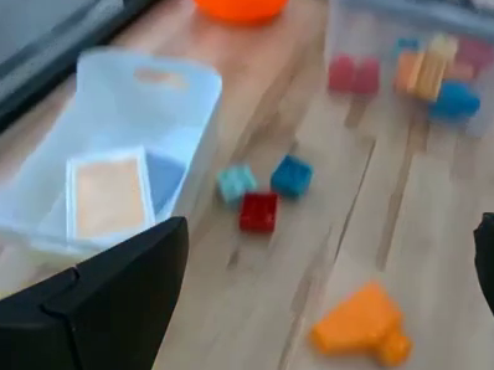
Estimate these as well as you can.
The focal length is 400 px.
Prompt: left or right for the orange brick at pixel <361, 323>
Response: right

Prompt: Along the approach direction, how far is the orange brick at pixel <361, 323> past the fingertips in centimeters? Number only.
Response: 14.4

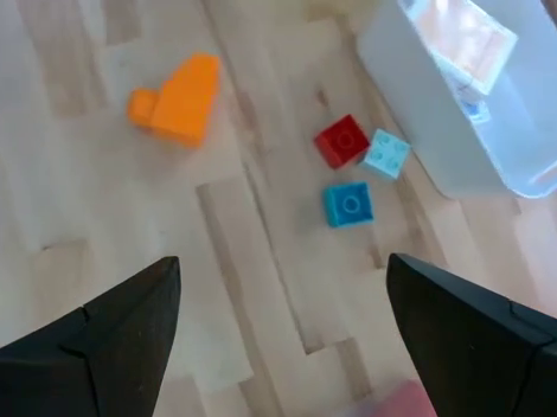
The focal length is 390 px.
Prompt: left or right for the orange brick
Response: left

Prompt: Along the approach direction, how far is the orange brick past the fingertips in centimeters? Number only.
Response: 19.4

